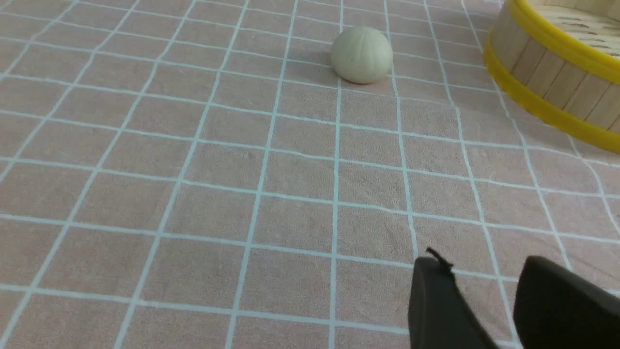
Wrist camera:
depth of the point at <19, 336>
about 0.185m
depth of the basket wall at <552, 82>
about 0.350m
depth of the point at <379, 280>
about 0.233m
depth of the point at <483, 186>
about 0.299m
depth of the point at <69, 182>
about 0.246m
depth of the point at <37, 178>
about 0.244m
